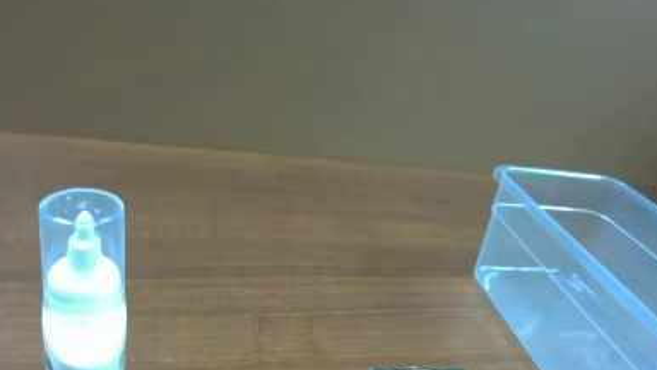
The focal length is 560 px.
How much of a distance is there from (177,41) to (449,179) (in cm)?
34.3

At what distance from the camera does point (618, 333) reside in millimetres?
317

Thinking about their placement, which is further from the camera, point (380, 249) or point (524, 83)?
point (524, 83)

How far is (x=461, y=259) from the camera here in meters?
0.504

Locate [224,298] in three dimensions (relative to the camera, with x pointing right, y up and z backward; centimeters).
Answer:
(-7.3, -8.1, -39.2)

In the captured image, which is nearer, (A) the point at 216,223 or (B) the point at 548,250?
(B) the point at 548,250

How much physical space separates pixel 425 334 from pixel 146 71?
37.5cm

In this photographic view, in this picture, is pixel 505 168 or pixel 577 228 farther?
pixel 577 228

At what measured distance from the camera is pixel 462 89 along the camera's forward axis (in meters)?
0.643

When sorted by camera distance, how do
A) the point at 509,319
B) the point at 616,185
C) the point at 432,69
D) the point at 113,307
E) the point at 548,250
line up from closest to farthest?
the point at 113,307 < the point at 548,250 < the point at 509,319 < the point at 616,185 < the point at 432,69

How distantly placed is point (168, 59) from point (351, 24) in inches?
7.40

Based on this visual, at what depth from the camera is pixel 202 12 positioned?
548 mm

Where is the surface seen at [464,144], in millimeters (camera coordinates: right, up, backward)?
(167, 49, -681)

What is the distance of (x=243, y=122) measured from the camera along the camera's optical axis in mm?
611

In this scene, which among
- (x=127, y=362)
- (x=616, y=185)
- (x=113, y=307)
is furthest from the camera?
(x=616, y=185)

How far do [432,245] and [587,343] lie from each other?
193 mm

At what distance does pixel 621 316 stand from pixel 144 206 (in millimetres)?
377

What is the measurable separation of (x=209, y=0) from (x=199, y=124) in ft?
0.418

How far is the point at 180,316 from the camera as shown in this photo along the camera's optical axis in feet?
1.211

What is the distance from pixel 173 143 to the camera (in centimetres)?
60.6

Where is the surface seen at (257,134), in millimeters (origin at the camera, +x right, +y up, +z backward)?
(-78, 55, -621)

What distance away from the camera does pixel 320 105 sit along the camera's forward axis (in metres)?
0.619

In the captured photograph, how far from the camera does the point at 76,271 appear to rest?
19.4cm
